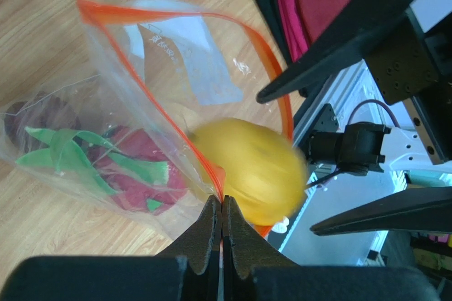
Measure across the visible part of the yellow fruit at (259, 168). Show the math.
Real size ≈ 6.9 cm
Endpoints: (228, 118), (288, 214)
Size in pixels = √((288 − 228)² + (214 − 118)²) = 113 px
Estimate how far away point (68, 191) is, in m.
0.301
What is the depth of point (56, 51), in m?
0.287
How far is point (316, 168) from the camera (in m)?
0.601
